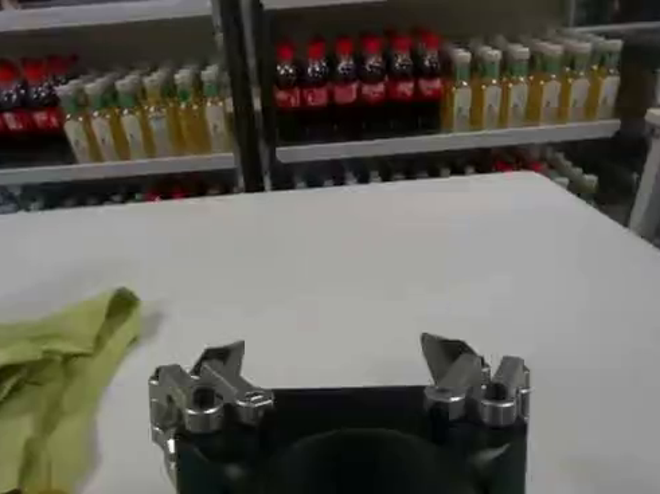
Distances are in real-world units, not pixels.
<question>How far off is point 172,31 from point 273,155?</question>
<answer>Just about 54.1 centimeters.</answer>
<question>How far off is point 511,181 from point 204,189?</question>
<answer>Just about 92.3 centimeters.</answer>
<question>How far off is point 606,471 from point 569,110?</question>
<answer>Just about 109.2 centimeters.</answer>
<question>Along the viewing direction, how far away is point 273,155?</question>
<answer>111.4 centimeters.</answer>
